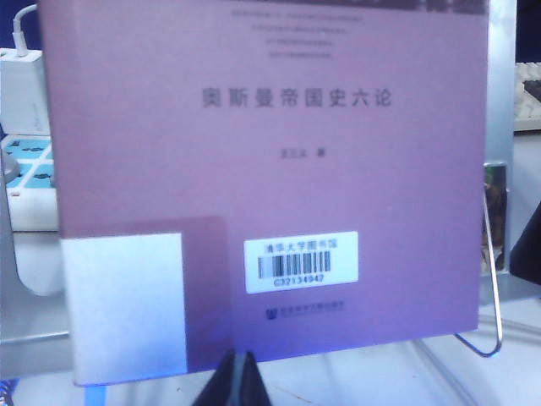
(1) Is the purple book still farther away than 1 inch along the line the tool tip is pointing?
Solution: Yep
(2) Where do I need to move, side to side and up and down, to be pointing at the purple book?
Solution: 0.3 inches to the right, 1.1 inches up
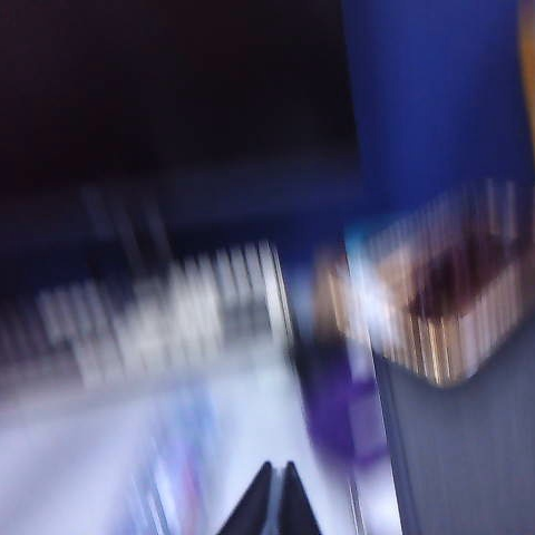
(3) Is the dark bag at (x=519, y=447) still farther away than 10 inches along the line the tool tip is pointing?
Solution: Nope
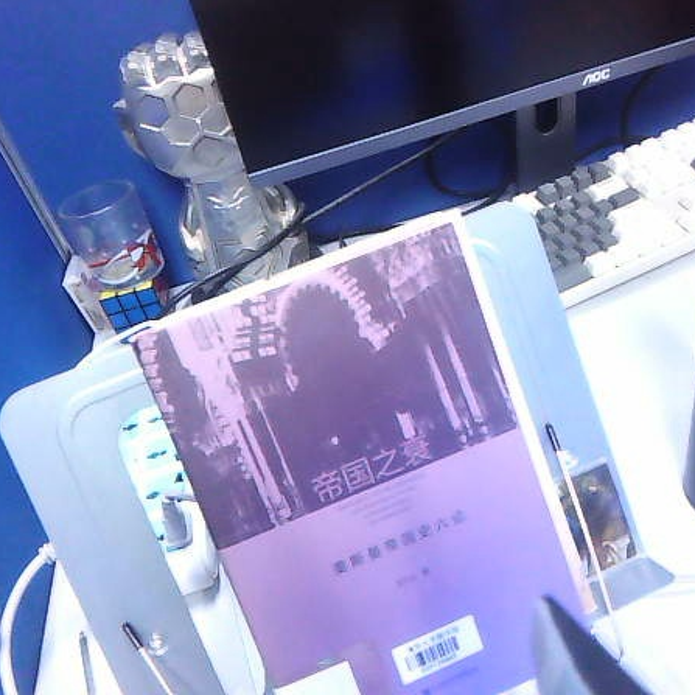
(4) Is the pale stand at (x=76, y=493) still farther away than 4 inches along the line the tool tip is pointing?
Solution: Yep
